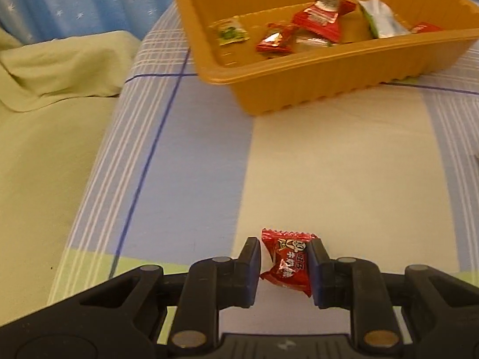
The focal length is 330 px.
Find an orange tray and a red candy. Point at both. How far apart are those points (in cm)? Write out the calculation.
Orange tray: pixel (363, 81), depth ≈ 26.0 cm
Red candy: pixel (289, 260), depth ≈ 15.7 cm
Gap across the image ≈ 13.2 cm
Depth gap = 26.0 − 15.7 = 10.3 cm
Distance = √(gap across the image² + depth gap²) = √(13.2² + 10.3²) = 16.7 cm
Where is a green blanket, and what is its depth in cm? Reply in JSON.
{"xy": [8, 132], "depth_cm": 71.5}
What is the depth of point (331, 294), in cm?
9.6
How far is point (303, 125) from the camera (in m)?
0.256
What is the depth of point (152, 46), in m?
0.319
